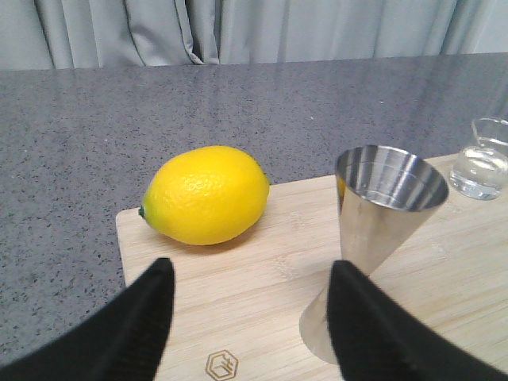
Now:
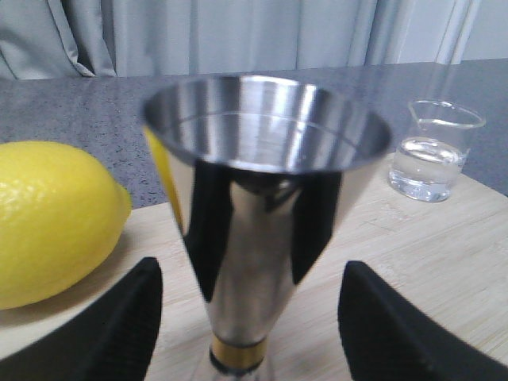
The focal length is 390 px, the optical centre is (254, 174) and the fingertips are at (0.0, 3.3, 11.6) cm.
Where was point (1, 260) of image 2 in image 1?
[214, 218]
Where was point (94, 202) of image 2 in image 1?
[257, 188]
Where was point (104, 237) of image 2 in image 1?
[260, 209]
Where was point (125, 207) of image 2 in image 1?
[267, 190]
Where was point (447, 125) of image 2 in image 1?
[502, 144]
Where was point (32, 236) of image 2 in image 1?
[230, 207]
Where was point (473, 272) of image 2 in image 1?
[503, 256]
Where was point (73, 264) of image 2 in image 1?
[244, 223]
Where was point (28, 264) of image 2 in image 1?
[226, 222]
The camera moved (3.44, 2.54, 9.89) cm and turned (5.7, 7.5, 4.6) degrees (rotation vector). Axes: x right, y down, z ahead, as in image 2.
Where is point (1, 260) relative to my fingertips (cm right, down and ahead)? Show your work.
In image 1: (214, 218)
Lens distortion: small
With the camera's turn undone = (214, 218) rotated by (-5.7, -7.5, -4.6) degrees = (166, 265)
Parallax in x = 166 - 1 = 165 px
Pixels from centre = 166 - 254 = -88 px
Depth = (focal length * move right - pixels from centre * move ahead) / parallax = (390 * 3.44 - (-88) * 9.89) / 165 = (1341.6 - (-870.32)) / 165 = 2211.92 / 165 = 13.4 cm
Right of the camera = (x - centre x) * depth / focal length = (1 - 254) * 13.4 / 390 = -8.7 cm
Down from the camera = (y - centre y) * depth / focal length = (260 - 174) * 13.4 / 390 = 3.0 cm
Offset = (right, down, depth) - fingertips = (-8.7, 3.0, 13.4) - (0.0, 3.3, 11.6) = (-8.7, -0.3, 1.8) cm
If I closed now, would that point be between the fingertips? no
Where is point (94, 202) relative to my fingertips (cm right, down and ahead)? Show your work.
In image 1: (257, 188)
Lens distortion: small
With the camera's turn undone = (257, 188) rotated by (-5.7, -7.5, -4.6) degrees = (208, 229)
Parallax in x = 208 - 94 = 114 px
Pixels from centre = 208 - 254 = -46 px
Depth = (focal length * move right - pixels from centre * move ahead) / parallax = (390 * 3.44 - (-46) * 9.89) / 114 = (1341.6 - (-454.94)) / 114 = 1796.54 / 114 = 15.8 cm
Right of the camera = (x - centre x) * depth / focal length = (94 - 254) * 15.8 / 390 = -6.5 cm
Down from the camera = (y - centre y) * depth / focal length = (202 - 174) * 15.8 / 390 = 1.1 cm
Offset = (right, down, depth) - fingertips = (-6.5, 1.1, 15.8) - (0.0, 3.3, 11.6) = (-6.5, -2.2, 4.2) cm
If I closed now, would that point be between the fingertips? no
